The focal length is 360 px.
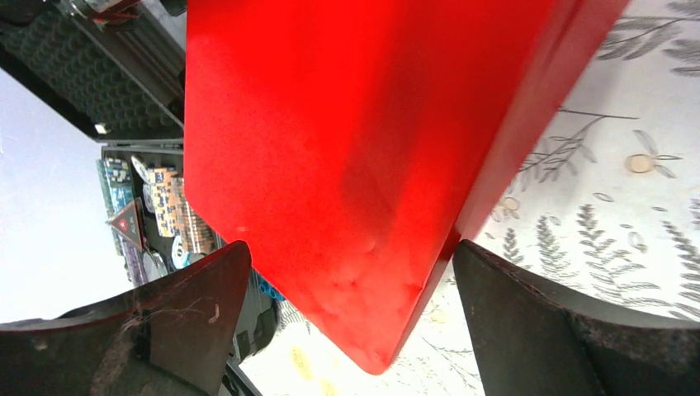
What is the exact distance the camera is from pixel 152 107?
1.087 feet

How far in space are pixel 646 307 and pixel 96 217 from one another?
0.778m

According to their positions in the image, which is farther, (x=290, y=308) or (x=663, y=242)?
(x=290, y=308)

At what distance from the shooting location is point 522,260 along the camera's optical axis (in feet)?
0.613

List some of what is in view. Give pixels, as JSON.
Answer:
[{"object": "red lid", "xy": [329, 148]}]

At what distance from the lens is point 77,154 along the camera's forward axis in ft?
1.919

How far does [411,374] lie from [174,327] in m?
0.217

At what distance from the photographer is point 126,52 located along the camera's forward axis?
0.785 ft

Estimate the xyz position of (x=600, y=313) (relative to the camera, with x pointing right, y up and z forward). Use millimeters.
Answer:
(49, -22, 70)

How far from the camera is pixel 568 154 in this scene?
16.2 cm

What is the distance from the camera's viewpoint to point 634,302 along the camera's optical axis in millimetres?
157

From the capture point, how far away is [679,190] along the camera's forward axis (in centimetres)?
13.9

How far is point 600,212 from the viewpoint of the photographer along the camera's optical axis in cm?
15.9

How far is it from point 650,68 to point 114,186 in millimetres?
521

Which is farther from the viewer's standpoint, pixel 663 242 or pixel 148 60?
pixel 148 60

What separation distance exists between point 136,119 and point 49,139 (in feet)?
0.985

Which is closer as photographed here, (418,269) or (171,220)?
(418,269)

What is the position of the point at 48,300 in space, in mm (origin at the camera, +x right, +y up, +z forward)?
(-562, -182, 649)
